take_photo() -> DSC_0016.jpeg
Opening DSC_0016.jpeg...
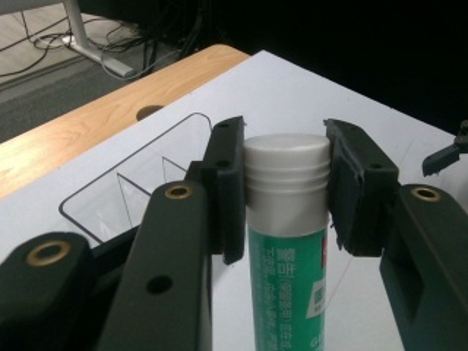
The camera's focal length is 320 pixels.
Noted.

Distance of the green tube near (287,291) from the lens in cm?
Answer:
10.4
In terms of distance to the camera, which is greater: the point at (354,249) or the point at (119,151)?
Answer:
point at (119,151)
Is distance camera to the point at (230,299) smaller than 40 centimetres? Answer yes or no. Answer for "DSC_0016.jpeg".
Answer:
yes
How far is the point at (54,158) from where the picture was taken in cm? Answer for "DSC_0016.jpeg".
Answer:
38.7
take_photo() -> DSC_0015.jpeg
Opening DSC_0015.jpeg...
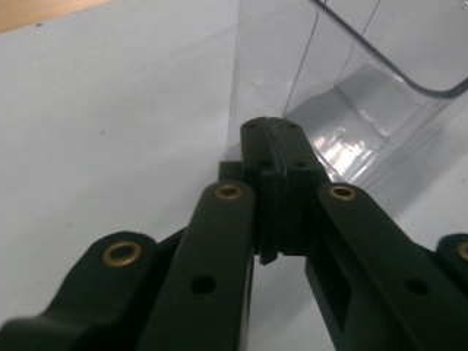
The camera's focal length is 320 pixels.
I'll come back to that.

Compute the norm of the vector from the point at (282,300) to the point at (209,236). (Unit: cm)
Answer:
8.2
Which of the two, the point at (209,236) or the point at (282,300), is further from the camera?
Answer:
point at (282,300)
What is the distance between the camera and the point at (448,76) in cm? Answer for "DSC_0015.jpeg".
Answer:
21.1
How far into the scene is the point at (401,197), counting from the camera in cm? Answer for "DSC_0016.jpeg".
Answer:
7.4
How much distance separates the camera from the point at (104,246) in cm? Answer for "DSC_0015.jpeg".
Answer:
6.7
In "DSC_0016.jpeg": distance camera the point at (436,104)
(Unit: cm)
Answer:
100.5
